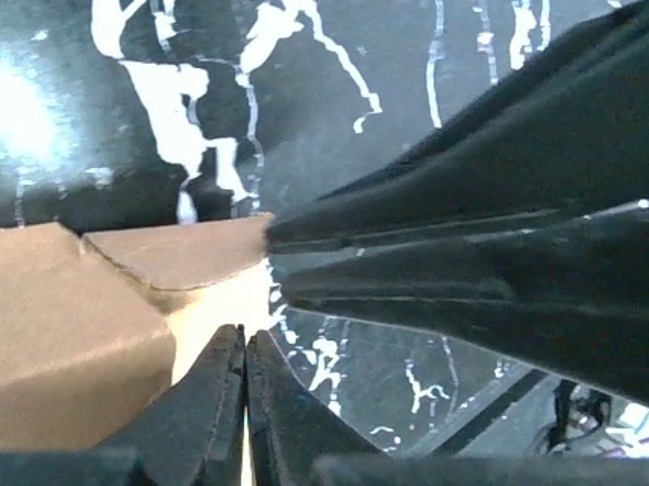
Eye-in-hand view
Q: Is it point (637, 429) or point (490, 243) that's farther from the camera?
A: point (637, 429)
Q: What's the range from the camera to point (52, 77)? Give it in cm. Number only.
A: 12.7
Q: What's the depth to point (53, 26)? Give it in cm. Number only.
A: 12.4
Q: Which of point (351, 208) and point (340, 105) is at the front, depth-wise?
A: point (351, 208)
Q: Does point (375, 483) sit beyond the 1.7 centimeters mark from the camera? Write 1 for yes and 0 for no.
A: 1
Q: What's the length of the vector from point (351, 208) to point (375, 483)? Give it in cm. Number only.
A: 8.5
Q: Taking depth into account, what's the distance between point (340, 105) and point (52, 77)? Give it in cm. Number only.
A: 8.1
